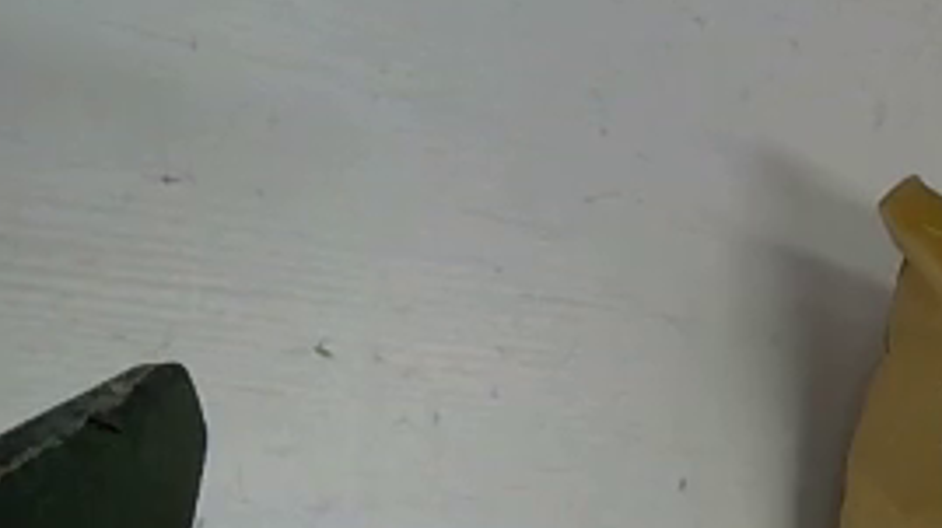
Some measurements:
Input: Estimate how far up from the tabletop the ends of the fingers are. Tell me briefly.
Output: To bring its tips level with the tabletop, the hand must descend 150 millimeters.
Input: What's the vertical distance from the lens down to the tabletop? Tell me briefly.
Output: The lens's height over the tabletop is 282 millimeters.
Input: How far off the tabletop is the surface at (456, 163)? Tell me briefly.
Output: Measured up from the tabletop, the surface at (456, 163) is at 0 millimeters.
